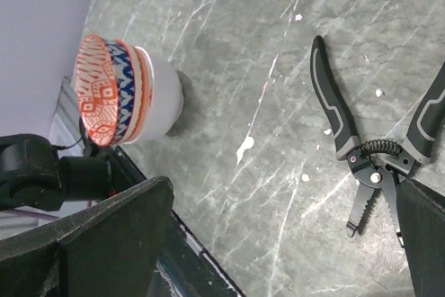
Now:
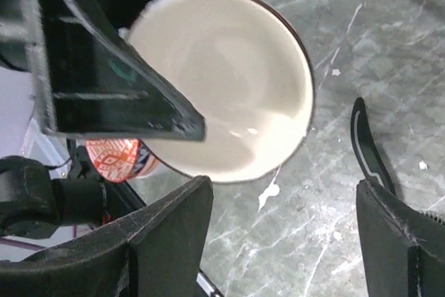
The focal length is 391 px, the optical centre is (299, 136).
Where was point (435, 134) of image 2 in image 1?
[389, 59]
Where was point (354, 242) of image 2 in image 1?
[321, 182]
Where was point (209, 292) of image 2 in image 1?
[197, 252]
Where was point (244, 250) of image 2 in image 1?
[226, 206]
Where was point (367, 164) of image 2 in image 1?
[325, 99]
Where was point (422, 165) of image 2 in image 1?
[378, 92]
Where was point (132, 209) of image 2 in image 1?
[133, 182]
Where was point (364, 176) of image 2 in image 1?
[327, 114]
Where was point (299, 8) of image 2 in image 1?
out of view
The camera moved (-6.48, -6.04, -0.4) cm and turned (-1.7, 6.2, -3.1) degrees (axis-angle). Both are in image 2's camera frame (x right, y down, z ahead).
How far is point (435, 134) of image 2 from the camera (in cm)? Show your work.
In image 1: (389, 59)
Lens distortion: small
With the camera's turn undone = (389, 59) rotated by (1.7, -6.2, 3.1) degrees = (350, 52)
Shift in x = 350 - 435 = -85 px
Pixels from centre = 350 - 299 = 51 px
Depth = (focal length · move right - pixels from centre · move ahead) / shift = (391 · (-6.48) - 51 · (-0.4)) / (-85) = (-2533.68 - (-20.4)) / (-85) = -2513.28 / (-85) = 29.6 cm
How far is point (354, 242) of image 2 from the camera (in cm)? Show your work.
In image 1: (321, 182)
Lens distortion: small
With the camera's turn undone = (321, 182) rotated by (1.7, -6.2, 3.1) degrees = (276, 170)
Shift in x = 276 - 354 = -78 px
Pixels from centre = 276 - 299 = -23 px
Depth = (focal length · move right - pixels from centre · move ahead) / shift = (391 · (-6.48) - (-23) · (-0.4)) / (-78) = (-2533.68 - 9.2) / (-78) = -2542.88 / (-78) = 32.6 cm
